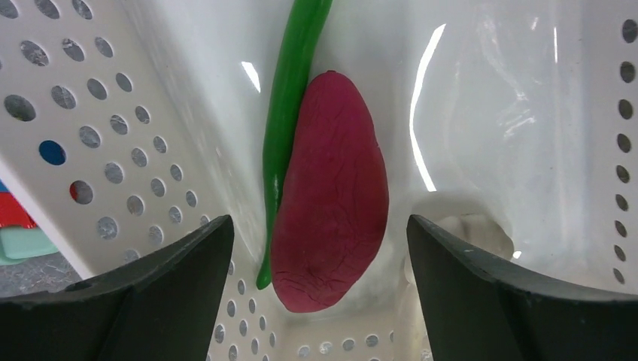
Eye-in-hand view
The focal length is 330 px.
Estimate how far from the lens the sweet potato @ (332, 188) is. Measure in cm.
12.5
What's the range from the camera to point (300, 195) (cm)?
12.8
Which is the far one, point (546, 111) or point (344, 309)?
point (344, 309)
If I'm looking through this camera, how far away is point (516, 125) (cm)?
15.4
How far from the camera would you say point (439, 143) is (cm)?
16.0
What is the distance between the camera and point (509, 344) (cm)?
6.9
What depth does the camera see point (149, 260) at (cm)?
9.2
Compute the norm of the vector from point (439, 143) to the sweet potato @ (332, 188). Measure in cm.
6.8
